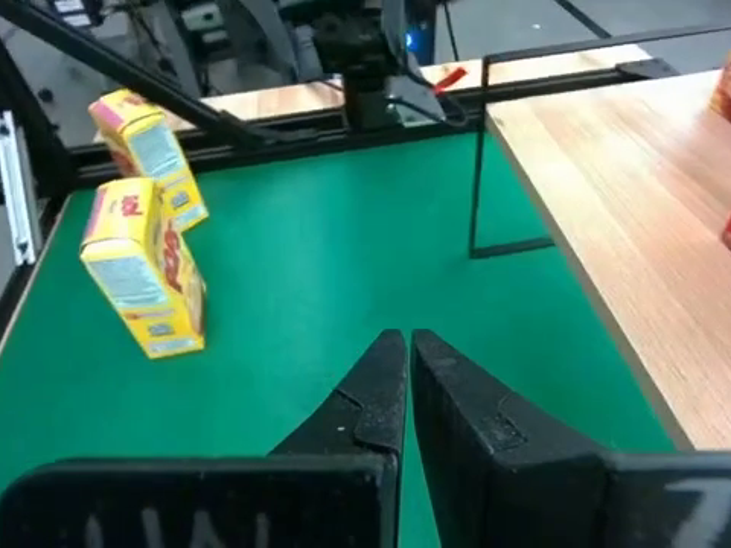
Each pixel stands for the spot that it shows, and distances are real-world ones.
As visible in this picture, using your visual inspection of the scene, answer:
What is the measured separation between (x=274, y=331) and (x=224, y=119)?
0.26 meters

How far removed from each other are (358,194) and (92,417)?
1.017 feet

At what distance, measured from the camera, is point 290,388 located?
1.209 ft

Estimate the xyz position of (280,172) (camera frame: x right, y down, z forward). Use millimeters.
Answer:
(-94, -113, 554)

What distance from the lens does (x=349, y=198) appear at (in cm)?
51.2

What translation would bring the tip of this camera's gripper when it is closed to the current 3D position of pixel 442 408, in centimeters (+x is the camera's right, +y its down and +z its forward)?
(0.0, 0.3, -3.3)

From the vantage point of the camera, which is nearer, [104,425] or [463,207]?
[104,425]

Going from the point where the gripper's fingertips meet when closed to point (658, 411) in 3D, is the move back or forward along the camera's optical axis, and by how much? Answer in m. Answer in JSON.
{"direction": "forward", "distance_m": 0.080}

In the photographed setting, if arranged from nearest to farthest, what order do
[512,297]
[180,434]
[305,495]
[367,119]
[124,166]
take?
[305,495], [180,434], [512,297], [124,166], [367,119]

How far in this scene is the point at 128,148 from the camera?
41.9cm

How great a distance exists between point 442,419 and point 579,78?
64.5 centimetres

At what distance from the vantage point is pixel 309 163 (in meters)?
0.56

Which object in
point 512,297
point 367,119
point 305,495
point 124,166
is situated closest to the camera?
point 305,495

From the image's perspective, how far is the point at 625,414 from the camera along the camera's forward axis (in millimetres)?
333

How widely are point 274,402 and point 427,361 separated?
295mm

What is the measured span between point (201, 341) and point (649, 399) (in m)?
0.31

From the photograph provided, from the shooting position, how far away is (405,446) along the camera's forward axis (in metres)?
0.33

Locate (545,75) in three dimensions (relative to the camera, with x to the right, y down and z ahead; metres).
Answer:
(0.227, -0.250, 0.618)

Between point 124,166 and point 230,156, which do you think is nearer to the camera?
point 124,166

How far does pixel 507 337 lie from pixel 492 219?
134 mm

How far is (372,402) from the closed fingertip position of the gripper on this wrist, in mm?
39

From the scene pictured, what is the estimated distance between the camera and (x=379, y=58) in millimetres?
500

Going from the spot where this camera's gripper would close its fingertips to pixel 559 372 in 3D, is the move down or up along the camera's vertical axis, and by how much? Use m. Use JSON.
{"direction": "down", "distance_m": 0.053}

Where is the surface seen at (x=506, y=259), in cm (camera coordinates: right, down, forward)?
(12.4, -1.3, 43.7)

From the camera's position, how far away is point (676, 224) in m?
0.24

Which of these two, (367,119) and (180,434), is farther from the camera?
(367,119)

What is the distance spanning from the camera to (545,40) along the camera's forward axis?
92.71 inches
